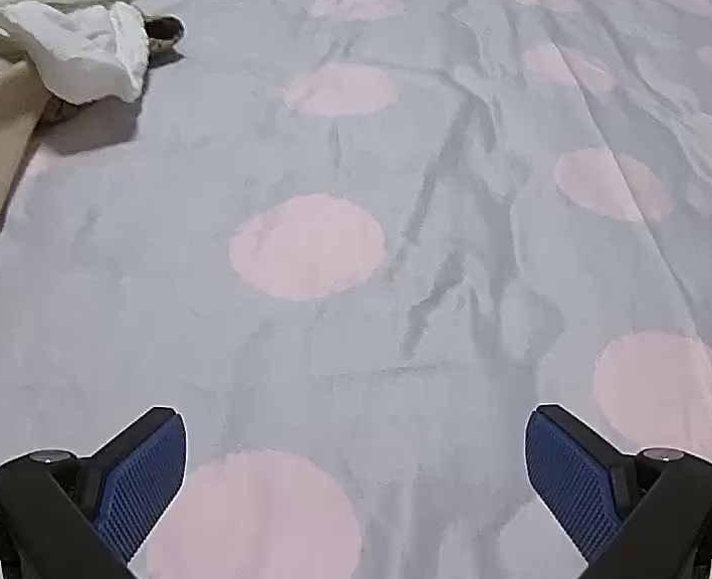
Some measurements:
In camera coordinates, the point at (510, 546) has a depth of 24.2 centimeters.
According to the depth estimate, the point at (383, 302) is 32.3 centimeters from the camera.
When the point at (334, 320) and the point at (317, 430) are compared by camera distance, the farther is the point at (334, 320).
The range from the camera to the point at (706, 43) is 58.7 centimeters.
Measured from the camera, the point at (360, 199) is 37.4 centimeters away.
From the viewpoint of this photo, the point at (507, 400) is 28.8 centimeters away.
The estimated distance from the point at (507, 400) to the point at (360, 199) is 13.6 centimeters.
